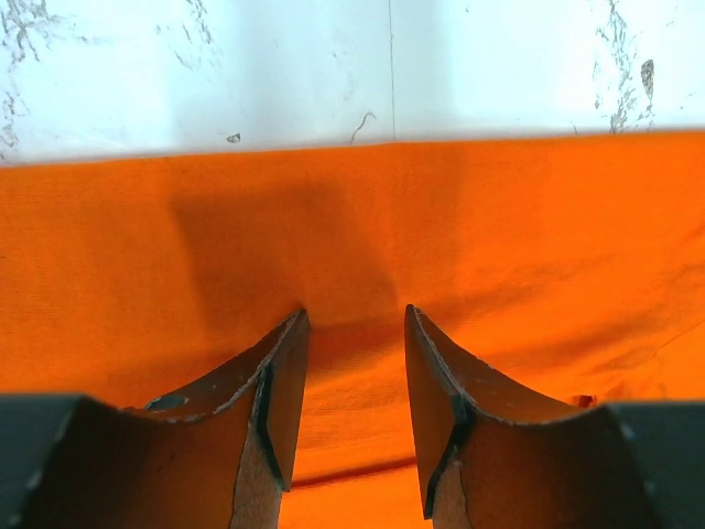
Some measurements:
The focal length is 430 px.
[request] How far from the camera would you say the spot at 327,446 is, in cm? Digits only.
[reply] 16.7
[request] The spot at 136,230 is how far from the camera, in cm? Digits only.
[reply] 12.4
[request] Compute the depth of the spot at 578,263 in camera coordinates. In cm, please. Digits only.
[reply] 18.2
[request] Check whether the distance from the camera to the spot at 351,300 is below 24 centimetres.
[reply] yes
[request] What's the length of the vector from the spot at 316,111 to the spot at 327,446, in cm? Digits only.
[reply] 12.3
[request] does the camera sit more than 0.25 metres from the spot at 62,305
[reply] no
